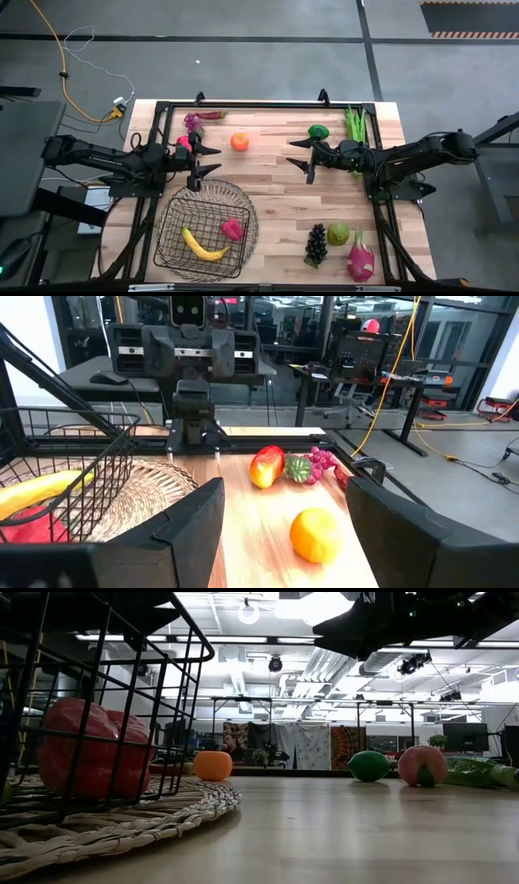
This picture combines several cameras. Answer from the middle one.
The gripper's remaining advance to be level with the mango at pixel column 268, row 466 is 37.7 centimeters.
